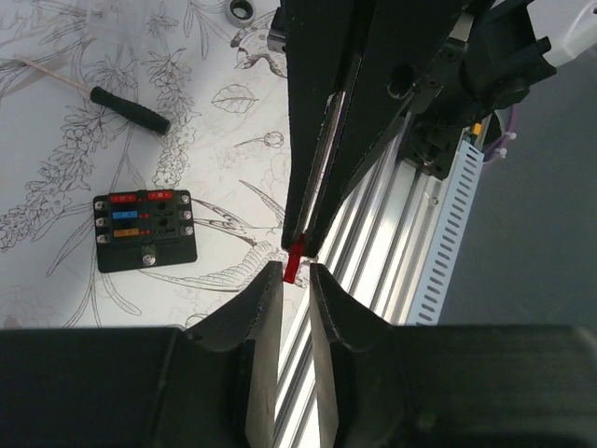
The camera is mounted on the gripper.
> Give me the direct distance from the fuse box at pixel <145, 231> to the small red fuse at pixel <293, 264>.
0.219 metres
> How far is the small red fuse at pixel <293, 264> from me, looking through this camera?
0.148 metres
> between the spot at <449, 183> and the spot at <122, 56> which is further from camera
the spot at <449, 183>
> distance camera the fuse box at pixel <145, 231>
0.321 metres
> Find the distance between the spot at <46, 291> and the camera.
0.308 metres
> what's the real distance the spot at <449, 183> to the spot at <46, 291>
0.442 metres
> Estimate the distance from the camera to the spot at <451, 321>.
0.423 metres
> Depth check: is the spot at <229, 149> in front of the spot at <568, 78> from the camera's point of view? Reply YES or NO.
YES
